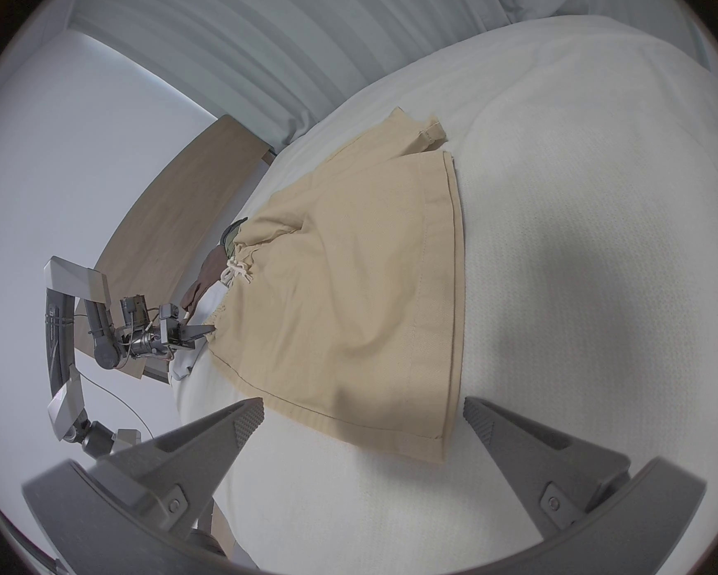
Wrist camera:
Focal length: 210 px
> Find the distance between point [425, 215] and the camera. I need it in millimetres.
about 144 mm
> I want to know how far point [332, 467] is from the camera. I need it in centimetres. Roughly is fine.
about 11 cm
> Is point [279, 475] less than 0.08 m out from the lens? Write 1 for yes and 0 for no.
0
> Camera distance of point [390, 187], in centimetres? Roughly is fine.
about 17 cm
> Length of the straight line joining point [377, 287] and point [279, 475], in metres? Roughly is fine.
about 0.17 m
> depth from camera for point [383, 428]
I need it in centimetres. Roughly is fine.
about 11 cm
